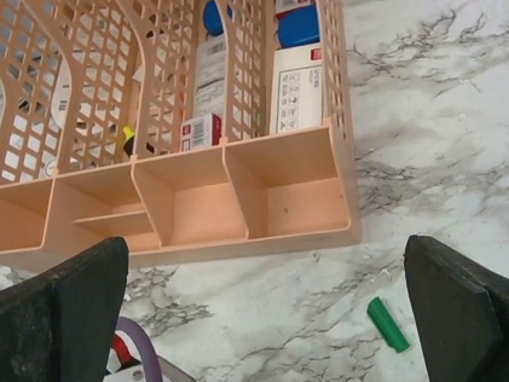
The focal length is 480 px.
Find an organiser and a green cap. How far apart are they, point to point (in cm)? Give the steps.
Organiser: pixel (262, 209), depth: about 41.1 cm
Green cap: pixel (388, 323), depth: about 34.9 cm
Offset in the image plane: about 12.5 cm
Depth offset = 41.1 - 34.9 = 6.2 cm
Total distance = sqrt(offset in the image plane^2 + depth offset^2) = sqrt(12.5^2 + 6.2^2) = 14.0 cm
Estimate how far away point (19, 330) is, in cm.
8.7
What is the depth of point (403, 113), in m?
0.416
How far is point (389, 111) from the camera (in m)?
0.421
